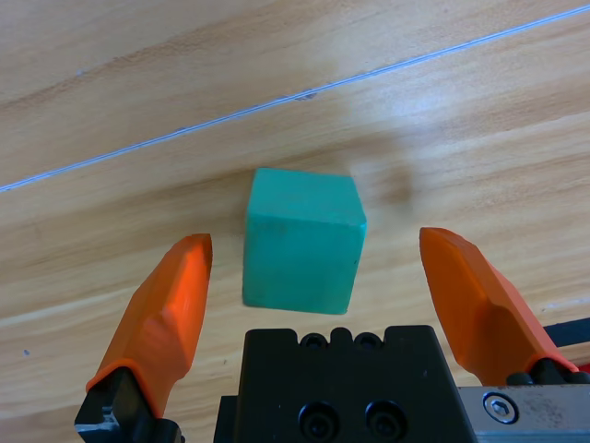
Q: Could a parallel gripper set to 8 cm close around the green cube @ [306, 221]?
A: yes
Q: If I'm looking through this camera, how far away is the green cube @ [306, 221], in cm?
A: 11.8 cm
